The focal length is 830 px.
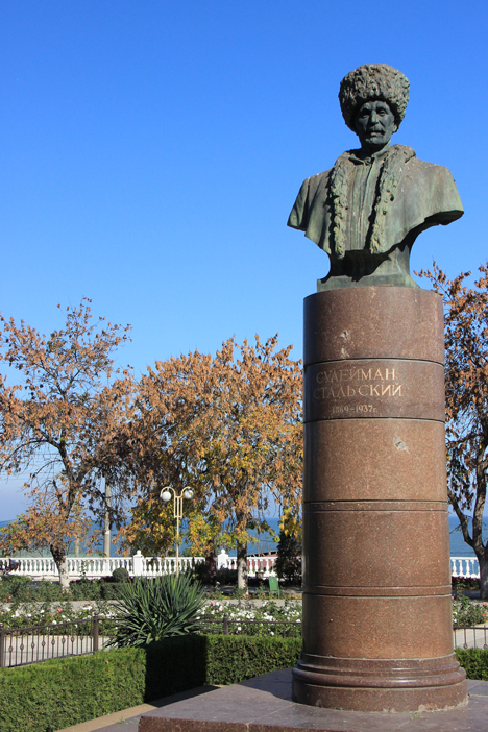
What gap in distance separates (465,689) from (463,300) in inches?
809

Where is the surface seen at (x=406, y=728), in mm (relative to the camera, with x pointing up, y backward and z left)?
(-2685, -6173, -1202)

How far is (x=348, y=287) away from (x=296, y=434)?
2109cm

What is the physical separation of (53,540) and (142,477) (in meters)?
3.97

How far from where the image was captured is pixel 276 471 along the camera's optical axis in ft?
92.7

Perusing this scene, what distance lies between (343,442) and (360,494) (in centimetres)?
48

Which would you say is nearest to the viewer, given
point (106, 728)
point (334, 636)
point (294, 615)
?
point (334, 636)

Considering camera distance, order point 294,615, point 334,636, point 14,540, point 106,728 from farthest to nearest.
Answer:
point 14,540 > point 294,615 > point 106,728 > point 334,636

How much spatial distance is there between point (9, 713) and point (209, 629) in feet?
19.0

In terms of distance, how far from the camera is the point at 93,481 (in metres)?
29.5

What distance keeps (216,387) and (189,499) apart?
163 inches

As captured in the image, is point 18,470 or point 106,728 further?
point 18,470

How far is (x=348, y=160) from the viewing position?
8.31 m

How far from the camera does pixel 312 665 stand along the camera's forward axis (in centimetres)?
709

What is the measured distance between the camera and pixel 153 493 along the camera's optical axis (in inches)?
1158

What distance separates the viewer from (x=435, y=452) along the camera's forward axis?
7.43 m

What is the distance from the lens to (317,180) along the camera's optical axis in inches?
335

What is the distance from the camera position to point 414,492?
7197 millimetres

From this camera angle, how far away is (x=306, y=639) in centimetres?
736

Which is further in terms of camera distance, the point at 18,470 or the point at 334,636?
the point at 18,470

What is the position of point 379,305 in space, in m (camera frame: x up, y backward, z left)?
(0.55, -7.51, -1.21)

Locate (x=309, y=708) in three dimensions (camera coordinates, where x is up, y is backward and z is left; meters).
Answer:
(-2.82, -6.86, -0.54)

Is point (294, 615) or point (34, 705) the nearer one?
point (34, 705)
